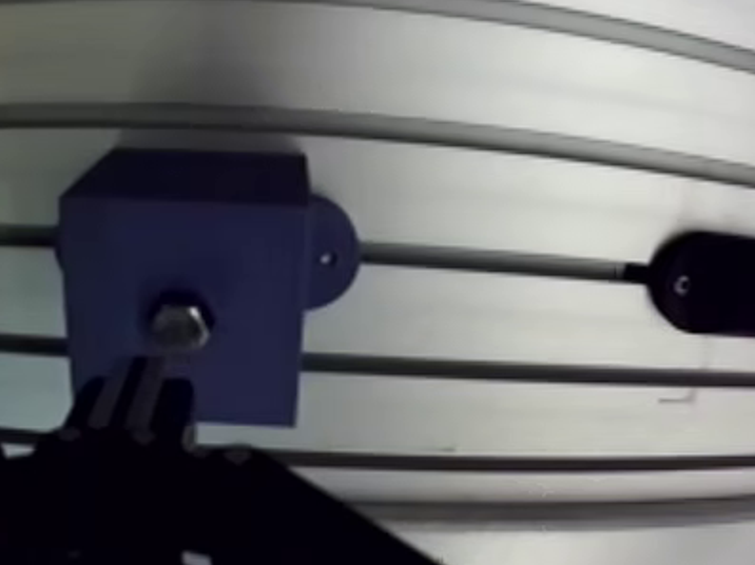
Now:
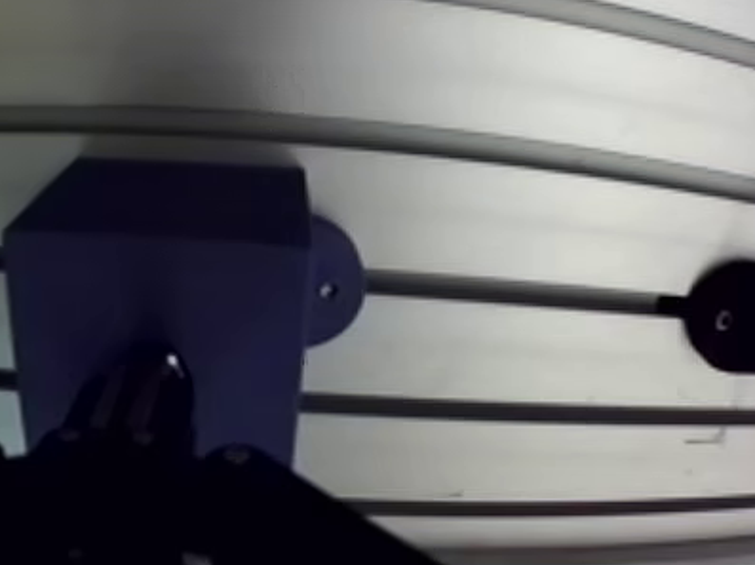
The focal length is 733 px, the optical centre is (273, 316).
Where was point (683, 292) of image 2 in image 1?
[646, 260]
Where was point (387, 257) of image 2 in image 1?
[379, 231]
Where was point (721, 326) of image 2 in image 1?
[681, 289]
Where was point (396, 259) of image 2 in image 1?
[387, 233]
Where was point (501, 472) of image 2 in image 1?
[490, 428]
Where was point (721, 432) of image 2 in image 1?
[693, 393]
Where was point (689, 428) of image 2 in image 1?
[662, 389]
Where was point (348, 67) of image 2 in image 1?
[344, 68]
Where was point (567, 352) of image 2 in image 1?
[544, 316]
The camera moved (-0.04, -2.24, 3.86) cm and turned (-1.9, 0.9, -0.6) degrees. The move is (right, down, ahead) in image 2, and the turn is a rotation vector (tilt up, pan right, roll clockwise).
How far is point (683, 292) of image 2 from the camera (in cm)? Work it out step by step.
Same point in image 1: (646, 260)
Lens distortion: too large to triangulate
Depth by eye ~ 24.7 cm
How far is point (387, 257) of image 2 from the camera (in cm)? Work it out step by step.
Same point in image 1: (379, 231)
Lens distortion: small
Without the rotation = (379, 231) rotated by (1.9, -0.9, 0.6) degrees = (369, 208)
Disparity in y = 208 - 257 = -49 px
Pixels from centre = 208 - 316 = -108 px
Depth = (focal length * move down - pixels from centre * move ahead) / disparity = (733 * (-2.24) - (-108) * 3.86) / (-49) = (-1641.92 - (-416.88)) / (-49) = -1225.04 / (-49) = 25.0 cm
